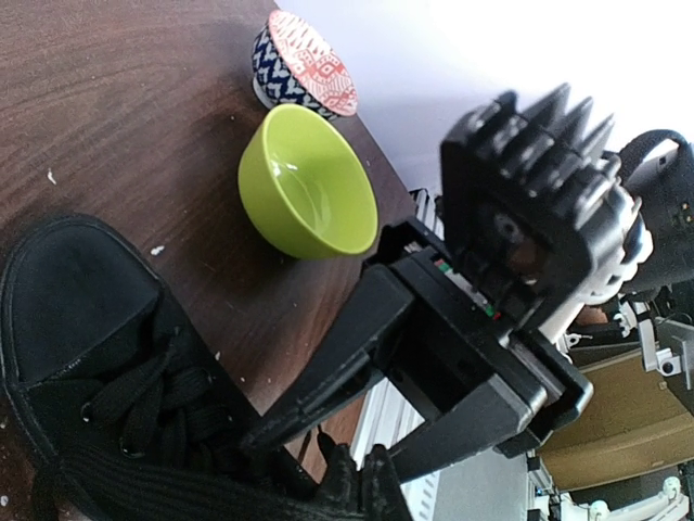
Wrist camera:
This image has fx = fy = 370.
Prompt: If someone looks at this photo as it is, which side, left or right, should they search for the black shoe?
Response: Left.

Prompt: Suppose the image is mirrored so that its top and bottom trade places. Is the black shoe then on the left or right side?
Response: Left.

